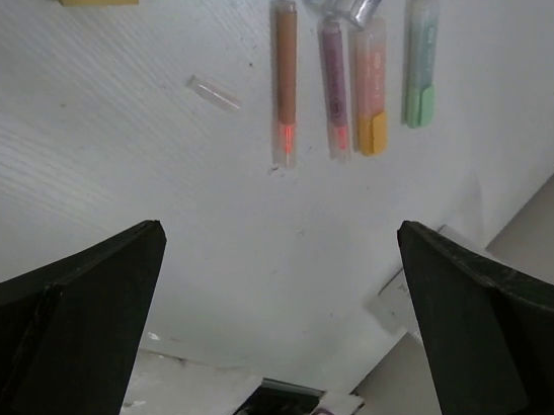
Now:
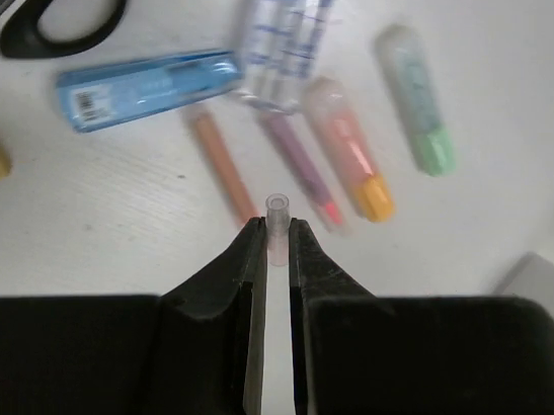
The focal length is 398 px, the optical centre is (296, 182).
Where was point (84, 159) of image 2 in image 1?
[188, 17]
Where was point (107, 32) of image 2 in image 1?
out of view
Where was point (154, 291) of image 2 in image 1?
[190, 172]
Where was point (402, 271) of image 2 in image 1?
[365, 212]
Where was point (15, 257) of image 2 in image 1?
[93, 97]
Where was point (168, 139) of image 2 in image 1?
[255, 24]
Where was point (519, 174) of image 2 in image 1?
[457, 149]
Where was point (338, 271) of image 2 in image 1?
on the gripper
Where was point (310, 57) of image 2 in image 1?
out of view
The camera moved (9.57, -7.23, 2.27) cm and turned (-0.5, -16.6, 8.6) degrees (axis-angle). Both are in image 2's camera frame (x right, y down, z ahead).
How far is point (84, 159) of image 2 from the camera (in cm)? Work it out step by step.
In image 1: (188, 17)
Lens distortion: small
With the camera's turn undone = (188, 17) rotated by (0.5, 16.6, -8.6) degrees = (283, 29)
Disparity in x = 283 - 84 = 199 px
Pixels from centre = 283 - 296 = -13 px
Depth = (focal length × move right - pixels from centre × move ahead) / disparity = (398 × 9.57 - (-13) × 2.27) / 199 = (3808.86 - (-29.51)) / 199 = 3838.37 / 199 = 19.3 cm
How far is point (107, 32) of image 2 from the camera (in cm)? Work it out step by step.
In image 1: out of view, so can't triangulate
Depth ≈ 16.7 cm
